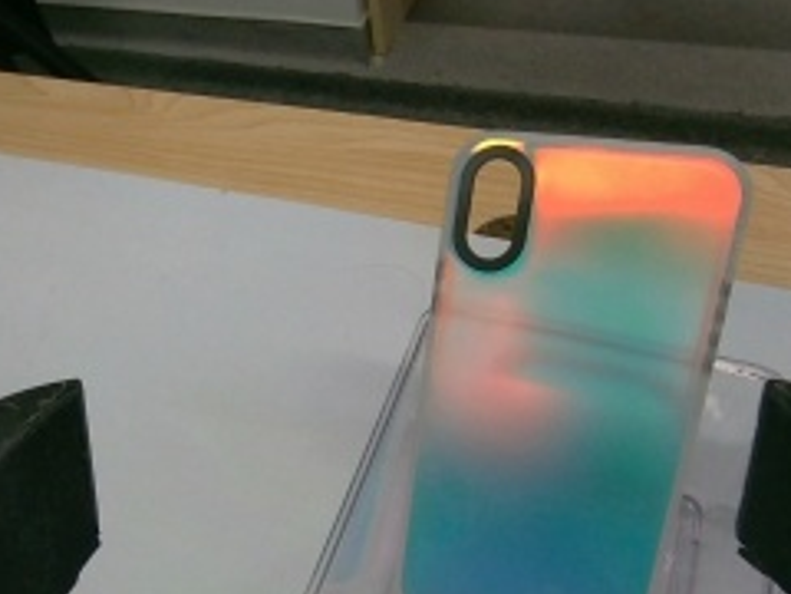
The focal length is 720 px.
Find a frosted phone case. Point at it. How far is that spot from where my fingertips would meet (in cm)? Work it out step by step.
Where the fingertips would meet: pixel (407, 403), depth ≈ 11.2 cm
Frosted phone case: pixel (571, 321), depth ≈ 18.6 cm
Ahead = object depth - fingertip depth = 18.6 - 11.2 = 7.4 cm
Right of the fingertips ≈ 4.9 cm
Down from the fingertips ≈ -1.7 cm
Straight-line distance = √(ahead² + right² + down²) = √(7.4² + 4.9² + (-1.7)²) = 9.0 cm
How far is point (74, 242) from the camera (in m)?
0.358
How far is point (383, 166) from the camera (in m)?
0.387
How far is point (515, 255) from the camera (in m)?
0.187
